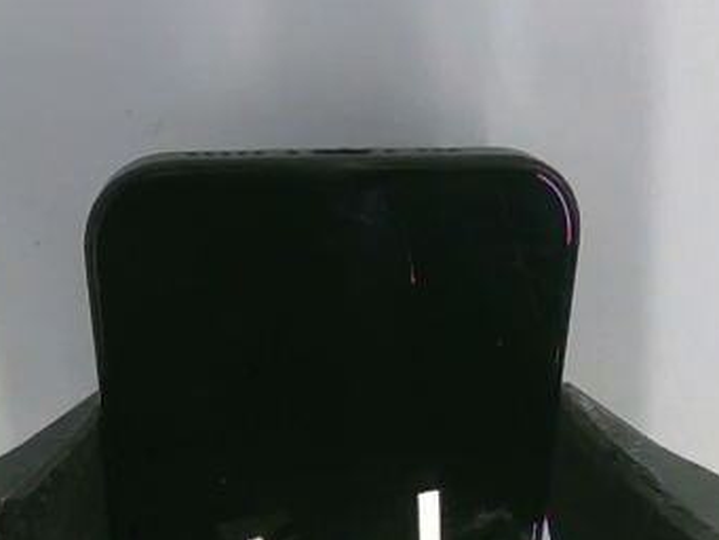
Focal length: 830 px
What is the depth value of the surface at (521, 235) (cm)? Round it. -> 12 centimetres.
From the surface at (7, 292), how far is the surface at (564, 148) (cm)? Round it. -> 11 centimetres.
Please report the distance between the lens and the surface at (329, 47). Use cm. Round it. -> 14 centimetres.
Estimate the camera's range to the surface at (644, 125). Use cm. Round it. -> 14 centimetres.
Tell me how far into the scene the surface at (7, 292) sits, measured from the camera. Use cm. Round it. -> 16 centimetres.
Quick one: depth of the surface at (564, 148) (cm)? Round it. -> 14 centimetres.
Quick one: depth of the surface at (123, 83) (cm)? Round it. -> 14 centimetres.
